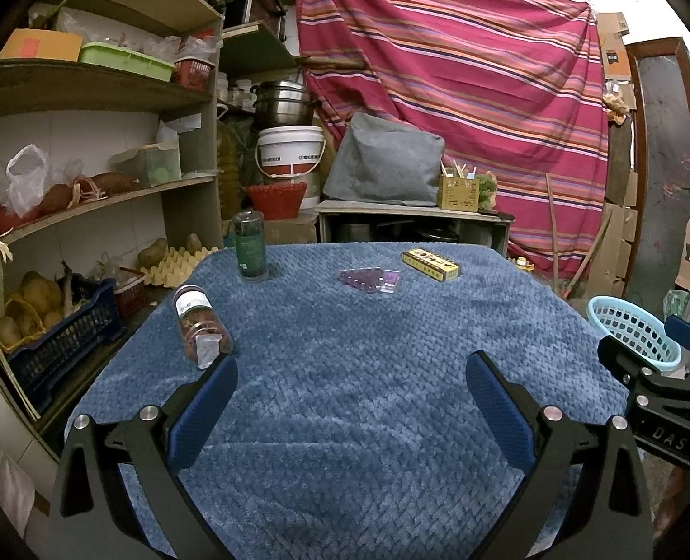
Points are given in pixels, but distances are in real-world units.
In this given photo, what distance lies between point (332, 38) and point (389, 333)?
4.753ft

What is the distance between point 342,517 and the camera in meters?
0.138

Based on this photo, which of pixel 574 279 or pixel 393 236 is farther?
pixel 574 279

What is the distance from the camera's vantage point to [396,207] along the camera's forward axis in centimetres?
99.6

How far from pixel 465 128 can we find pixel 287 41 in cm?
102.6

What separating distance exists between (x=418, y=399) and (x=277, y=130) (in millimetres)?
1116

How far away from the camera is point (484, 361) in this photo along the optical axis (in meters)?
0.095

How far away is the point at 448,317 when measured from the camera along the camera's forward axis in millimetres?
382

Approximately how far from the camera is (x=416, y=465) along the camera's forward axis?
175 mm

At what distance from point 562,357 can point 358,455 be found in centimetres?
28.3

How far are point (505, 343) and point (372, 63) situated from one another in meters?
1.347

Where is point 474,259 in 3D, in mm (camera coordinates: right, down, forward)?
(295, -47, 588)

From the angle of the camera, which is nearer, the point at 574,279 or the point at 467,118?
the point at 467,118

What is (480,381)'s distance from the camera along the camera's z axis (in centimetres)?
9.3

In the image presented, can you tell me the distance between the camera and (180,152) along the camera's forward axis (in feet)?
2.612

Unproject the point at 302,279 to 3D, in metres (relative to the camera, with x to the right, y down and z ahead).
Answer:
(-0.078, -0.001, 0.513)

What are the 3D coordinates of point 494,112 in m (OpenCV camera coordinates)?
(0.764, -0.859, 1.089)

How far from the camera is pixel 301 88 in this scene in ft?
3.254

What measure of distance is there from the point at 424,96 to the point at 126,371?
4.771ft

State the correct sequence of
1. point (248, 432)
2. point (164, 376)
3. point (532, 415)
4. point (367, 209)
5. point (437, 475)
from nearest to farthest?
point (532, 415) → point (437, 475) → point (248, 432) → point (164, 376) → point (367, 209)

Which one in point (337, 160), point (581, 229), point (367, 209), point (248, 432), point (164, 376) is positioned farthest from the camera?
point (581, 229)

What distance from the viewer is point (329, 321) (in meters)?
0.381

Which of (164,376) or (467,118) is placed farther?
(467,118)
